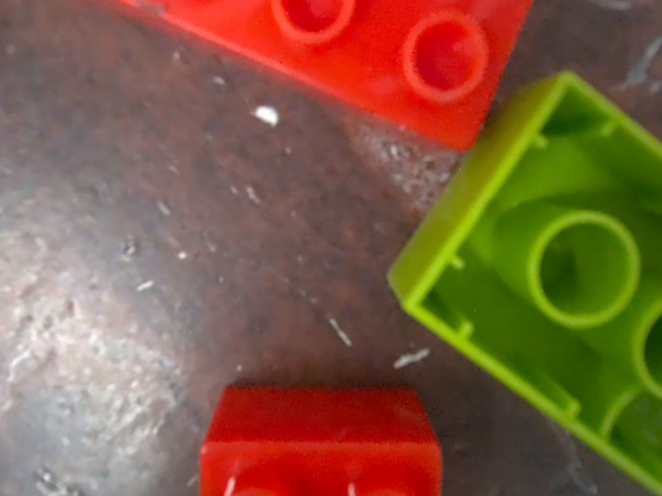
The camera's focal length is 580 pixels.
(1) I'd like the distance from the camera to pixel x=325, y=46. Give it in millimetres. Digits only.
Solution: 68
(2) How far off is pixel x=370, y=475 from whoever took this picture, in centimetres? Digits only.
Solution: 7.6
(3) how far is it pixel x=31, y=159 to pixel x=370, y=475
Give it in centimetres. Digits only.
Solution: 6.7
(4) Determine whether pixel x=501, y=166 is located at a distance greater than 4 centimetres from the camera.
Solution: Yes.
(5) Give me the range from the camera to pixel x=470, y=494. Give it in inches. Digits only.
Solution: 3.9
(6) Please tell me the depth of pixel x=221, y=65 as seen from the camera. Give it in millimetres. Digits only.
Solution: 88
